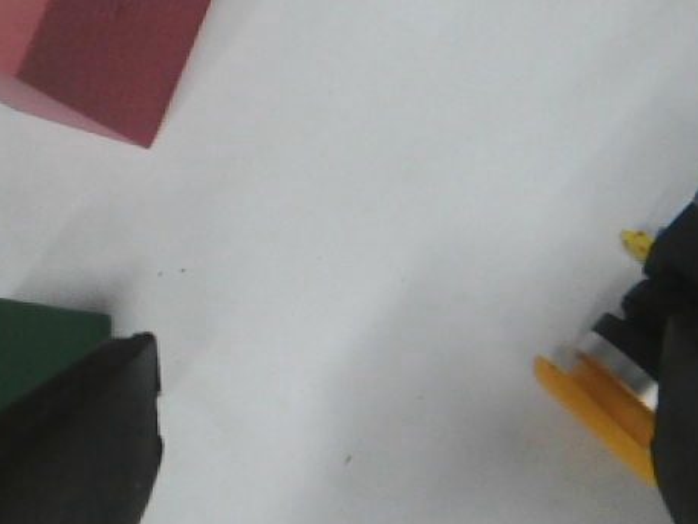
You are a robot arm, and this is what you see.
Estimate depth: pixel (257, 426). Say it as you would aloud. twenty-two centimetres
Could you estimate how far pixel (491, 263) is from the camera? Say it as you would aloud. twenty-one centimetres
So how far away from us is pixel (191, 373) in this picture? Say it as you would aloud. twenty-three centimetres
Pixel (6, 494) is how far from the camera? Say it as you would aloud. seven centimetres
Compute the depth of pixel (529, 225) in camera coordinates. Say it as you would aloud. twenty centimetres
